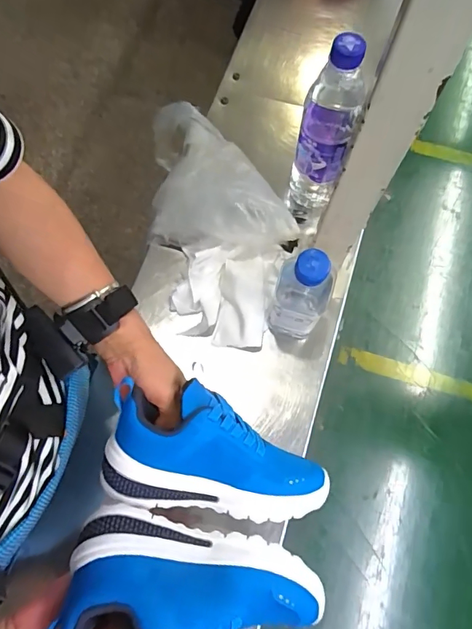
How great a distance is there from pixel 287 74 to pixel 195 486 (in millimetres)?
648

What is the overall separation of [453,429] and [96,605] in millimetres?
431

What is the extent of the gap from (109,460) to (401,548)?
35.1cm

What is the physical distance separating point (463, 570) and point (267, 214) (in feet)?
1.51

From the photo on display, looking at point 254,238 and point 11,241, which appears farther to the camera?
point 254,238

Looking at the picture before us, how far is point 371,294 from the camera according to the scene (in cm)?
59.0

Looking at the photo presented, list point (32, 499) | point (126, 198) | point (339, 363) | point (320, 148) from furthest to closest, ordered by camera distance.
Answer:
point (126, 198) → point (339, 363) → point (320, 148) → point (32, 499)

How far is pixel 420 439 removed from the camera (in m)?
0.52

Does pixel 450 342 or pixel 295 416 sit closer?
pixel 295 416

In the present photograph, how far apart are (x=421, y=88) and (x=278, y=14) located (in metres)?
0.57

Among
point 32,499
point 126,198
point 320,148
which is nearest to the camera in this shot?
point 32,499

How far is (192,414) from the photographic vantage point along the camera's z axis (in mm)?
365

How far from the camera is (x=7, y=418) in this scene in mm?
346

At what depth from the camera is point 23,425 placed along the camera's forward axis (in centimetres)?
36.2

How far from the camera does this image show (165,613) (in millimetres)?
303

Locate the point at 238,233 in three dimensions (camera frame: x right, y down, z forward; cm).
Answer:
(0.3, -9.8, 52.8)

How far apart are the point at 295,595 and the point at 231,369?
25.3cm

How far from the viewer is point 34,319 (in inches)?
15.57

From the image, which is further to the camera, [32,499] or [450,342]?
[450,342]

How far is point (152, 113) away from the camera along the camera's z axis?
4.690ft

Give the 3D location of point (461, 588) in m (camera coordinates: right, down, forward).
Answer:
(0.250, 0.304, 0.482)

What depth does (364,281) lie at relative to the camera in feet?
1.96

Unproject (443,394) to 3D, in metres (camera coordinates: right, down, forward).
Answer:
(0.259, 0.100, 0.544)
